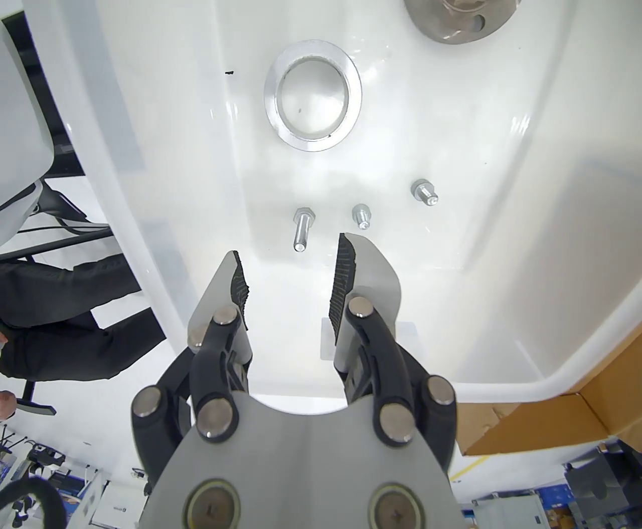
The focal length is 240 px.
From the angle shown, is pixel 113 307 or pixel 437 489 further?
pixel 113 307

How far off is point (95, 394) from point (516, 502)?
6977mm

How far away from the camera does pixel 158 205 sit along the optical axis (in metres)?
0.176

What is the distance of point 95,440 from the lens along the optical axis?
3.217m

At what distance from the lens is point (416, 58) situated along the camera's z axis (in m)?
0.115

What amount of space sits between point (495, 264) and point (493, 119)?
11.4 cm

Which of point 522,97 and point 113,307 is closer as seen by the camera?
point 522,97

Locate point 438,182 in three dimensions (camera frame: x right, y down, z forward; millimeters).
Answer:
(84, -49, 151)

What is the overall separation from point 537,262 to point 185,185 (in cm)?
26.7

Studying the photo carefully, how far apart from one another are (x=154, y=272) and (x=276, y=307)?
154 millimetres

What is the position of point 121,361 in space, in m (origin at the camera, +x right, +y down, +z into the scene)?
(-0.639, 0.358, 0.811)

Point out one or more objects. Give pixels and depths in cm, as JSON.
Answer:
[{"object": "white tray", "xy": [452, 311], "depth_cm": 22.2}]

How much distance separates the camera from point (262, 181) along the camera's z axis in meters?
0.160

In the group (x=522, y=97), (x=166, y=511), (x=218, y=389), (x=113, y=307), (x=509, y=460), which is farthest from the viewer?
(x=509, y=460)

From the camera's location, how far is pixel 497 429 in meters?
0.280

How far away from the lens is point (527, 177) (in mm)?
144

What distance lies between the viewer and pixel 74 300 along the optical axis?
65.8 cm

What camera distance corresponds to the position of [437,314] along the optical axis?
226mm
